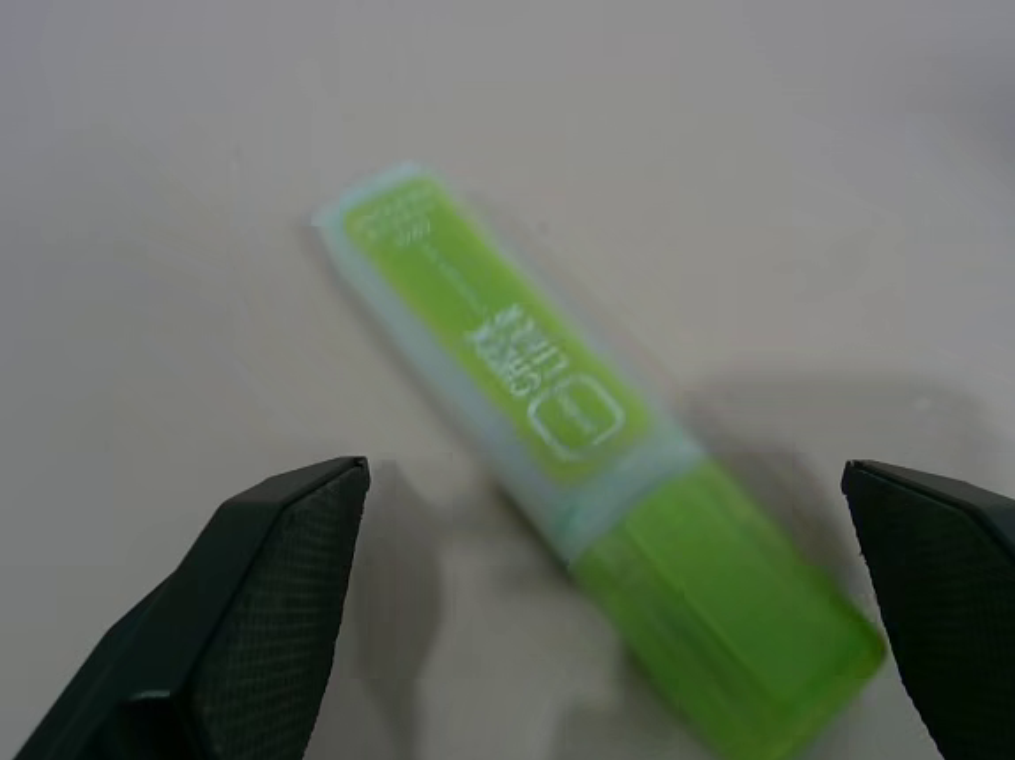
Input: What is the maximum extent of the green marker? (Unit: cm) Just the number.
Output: 11.0
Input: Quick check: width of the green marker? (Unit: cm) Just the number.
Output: 2.5
